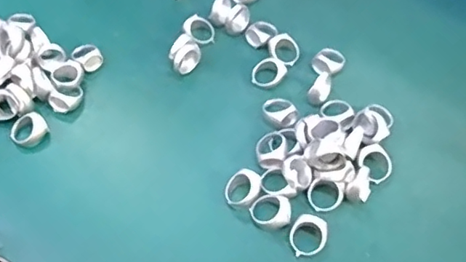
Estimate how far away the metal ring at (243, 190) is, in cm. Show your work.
Opposite edges: (243, 168), (243, 207)
True size: about 2.8 cm
Size in pixels = 207 - 168 = 39 px
Focal length: about 530 px
Depth = focal length * true size / size in pixels = 530 * 2.8 / 39 = 38.1 cm
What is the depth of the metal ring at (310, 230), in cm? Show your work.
Opposite edges: (308, 213), (308, 258)
True size: about 3.0 cm
Size in pixels = 258 - 213 = 45 px
Depth = focal length * true size / size in pixels = 530 * 3.0 / 45 = 35.3 cm
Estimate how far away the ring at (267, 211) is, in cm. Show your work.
Opposite edges: (248, 211), (291, 211)
True size: about 3.0 cm
Size in pixels = 291 - 248 = 43 px
Depth = focal length * true size / size in pixels = 530 * 3.0 / 43 = 37.0 cm
